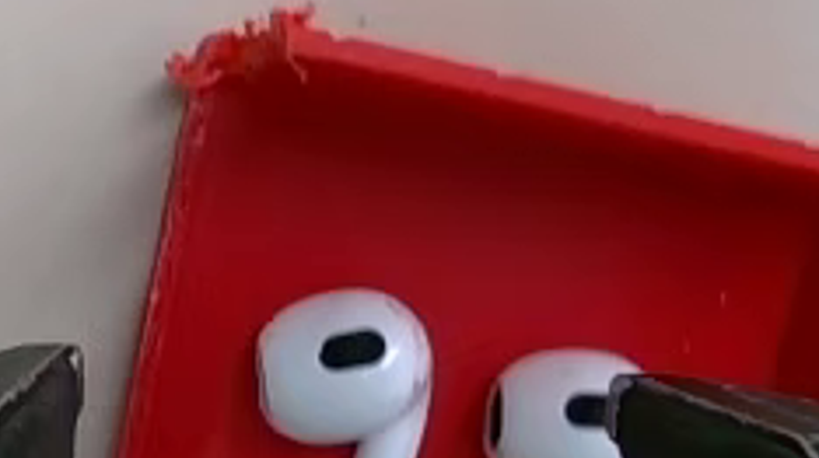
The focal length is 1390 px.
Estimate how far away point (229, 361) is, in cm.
14.0
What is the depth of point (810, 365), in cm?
14.1
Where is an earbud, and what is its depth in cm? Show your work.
Pixel: (337, 354)
Edges: (285, 437), (421, 437)
Apparent size = 421 - 285 = 136 px
Actual size ≈ 1.4 cm
Depth = focal length · actual size / apparent size = 1390 · 1.4 / 136 = 14.3 cm
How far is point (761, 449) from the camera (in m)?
0.081
